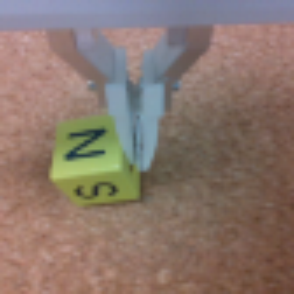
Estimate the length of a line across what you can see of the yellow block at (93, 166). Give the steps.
Actual size ≈ 4.0 cm
Edges: (88, 121), (97, 201)
Size in the image = √((97 - 88)² + (201 - 121)²) = 81 px
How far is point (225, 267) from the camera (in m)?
0.17
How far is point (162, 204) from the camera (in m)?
0.20
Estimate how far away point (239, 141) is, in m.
0.21
